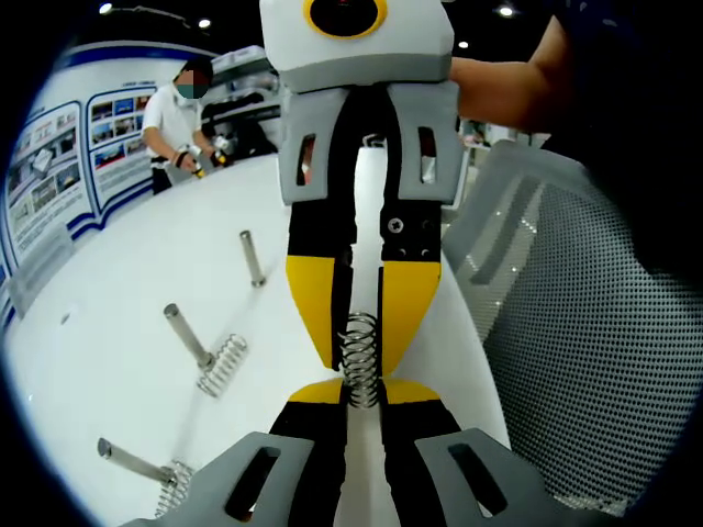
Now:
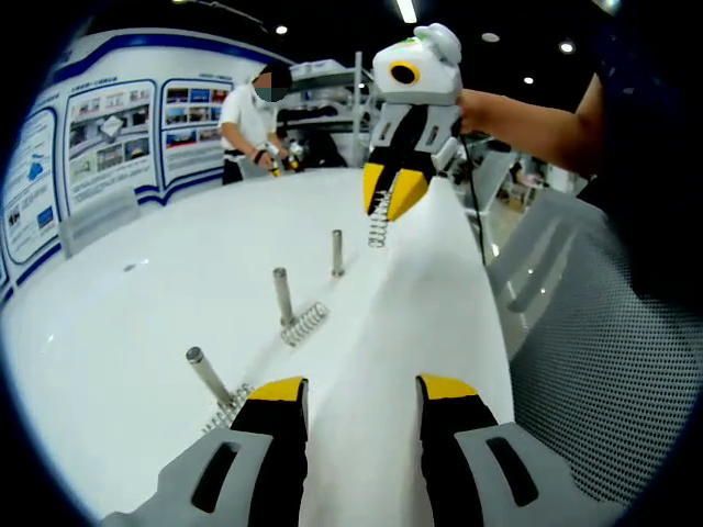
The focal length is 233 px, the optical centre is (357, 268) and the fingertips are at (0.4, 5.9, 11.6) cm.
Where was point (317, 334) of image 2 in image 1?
[239, 372]
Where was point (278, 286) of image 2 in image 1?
[174, 326]
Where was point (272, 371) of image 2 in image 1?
[202, 435]
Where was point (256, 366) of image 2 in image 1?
[181, 434]
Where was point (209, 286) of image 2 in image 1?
[130, 328]
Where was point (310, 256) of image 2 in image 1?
[228, 265]
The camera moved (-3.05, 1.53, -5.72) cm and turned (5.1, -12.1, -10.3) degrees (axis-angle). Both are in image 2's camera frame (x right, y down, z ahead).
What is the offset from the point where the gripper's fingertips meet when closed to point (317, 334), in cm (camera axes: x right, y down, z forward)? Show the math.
Same point in image 1: (239, 372)
Lens distortion: too large to triangulate
Estimated depth ≈ 20.6 cm
Right of the camera ≈ -3.7 cm
Down from the camera ≈ 6.0 cm
Offset = (right, down, depth) - fingertips = (-3.7, 6.0, 20.6) - (0.4, 5.9, 11.6) = (-4.1, 0.1, 9.0) cm
Is that point where the fingertips would close? no
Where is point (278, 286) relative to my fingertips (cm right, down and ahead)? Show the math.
Same point in image 1: (174, 326)
Lens distortion: too large to triangulate
Estimated depth ≈ 18.9 cm
Right of the camera ≈ -6.7 cm
Down from the camera ≈ 1.4 cm
Offset = (right, down, depth) - fingertips = (-6.7, 1.4, 18.9) - (0.4, 5.9, 11.6) = (-7.1, -4.5, 7.3) cm
Is that point where the fingertips would close? no
